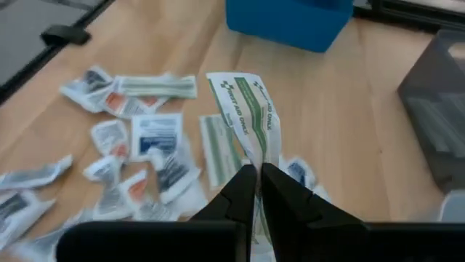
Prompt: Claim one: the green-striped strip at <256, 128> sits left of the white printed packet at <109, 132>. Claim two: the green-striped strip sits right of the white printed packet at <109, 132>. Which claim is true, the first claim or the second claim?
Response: the second claim

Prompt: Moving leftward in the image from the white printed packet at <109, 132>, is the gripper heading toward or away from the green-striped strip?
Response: away from

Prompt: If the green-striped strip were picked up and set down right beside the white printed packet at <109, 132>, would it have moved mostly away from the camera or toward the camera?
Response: away from the camera

